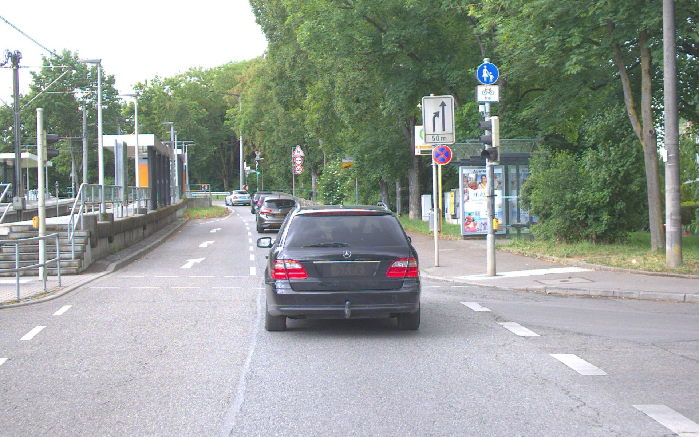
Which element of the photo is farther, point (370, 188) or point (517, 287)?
point (370, 188)

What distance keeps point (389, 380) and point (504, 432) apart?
235 cm

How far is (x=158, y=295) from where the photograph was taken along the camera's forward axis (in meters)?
19.9

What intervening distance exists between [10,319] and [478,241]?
22193 millimetres

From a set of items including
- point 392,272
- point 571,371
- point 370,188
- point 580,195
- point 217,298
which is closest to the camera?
point 571,371

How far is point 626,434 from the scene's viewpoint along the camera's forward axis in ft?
26.8

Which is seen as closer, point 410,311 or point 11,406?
point 11,406

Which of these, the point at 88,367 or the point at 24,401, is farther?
the point at 88,367

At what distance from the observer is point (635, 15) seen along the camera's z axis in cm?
2459

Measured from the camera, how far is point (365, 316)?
13.1 metres

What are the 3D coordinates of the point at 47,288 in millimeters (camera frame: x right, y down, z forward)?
(-4952, 1214, 20584)

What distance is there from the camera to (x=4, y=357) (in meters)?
12.0

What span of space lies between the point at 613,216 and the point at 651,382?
63.3 feet

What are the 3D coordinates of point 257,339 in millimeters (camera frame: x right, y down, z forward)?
(-987, 1371, 13728)

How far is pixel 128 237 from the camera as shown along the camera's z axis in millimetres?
32961

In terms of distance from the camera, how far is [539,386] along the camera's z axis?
33.8 ft

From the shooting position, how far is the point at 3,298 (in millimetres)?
18731

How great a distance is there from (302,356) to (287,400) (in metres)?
2.69

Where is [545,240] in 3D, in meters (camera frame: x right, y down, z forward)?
(5.13, 0.69, 32.29)

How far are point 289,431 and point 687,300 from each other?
37.4ft

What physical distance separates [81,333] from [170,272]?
490 inches

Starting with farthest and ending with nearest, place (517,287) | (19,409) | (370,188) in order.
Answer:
(370,188)
(517,287)
(19,409)

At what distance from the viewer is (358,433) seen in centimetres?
821
